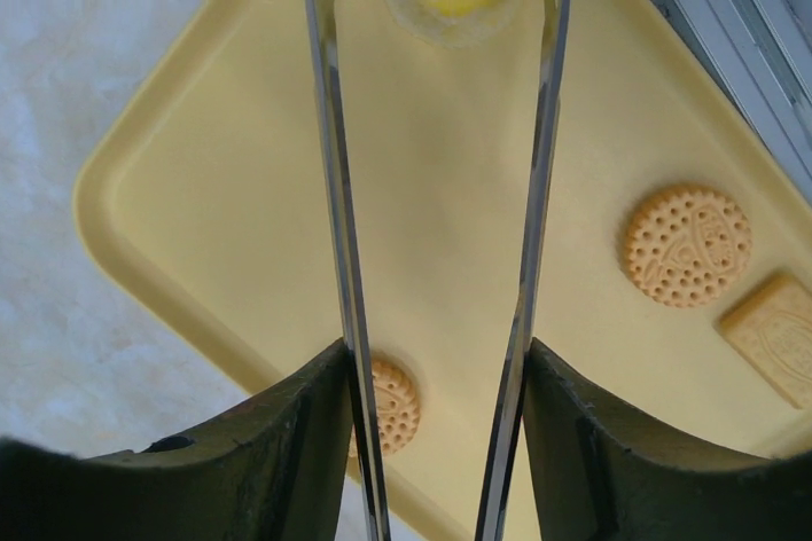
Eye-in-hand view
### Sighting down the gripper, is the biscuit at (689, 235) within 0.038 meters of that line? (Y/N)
N.

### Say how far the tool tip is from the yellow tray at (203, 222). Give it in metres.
0.125 meters.

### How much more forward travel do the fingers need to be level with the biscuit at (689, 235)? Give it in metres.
0.054 meters.

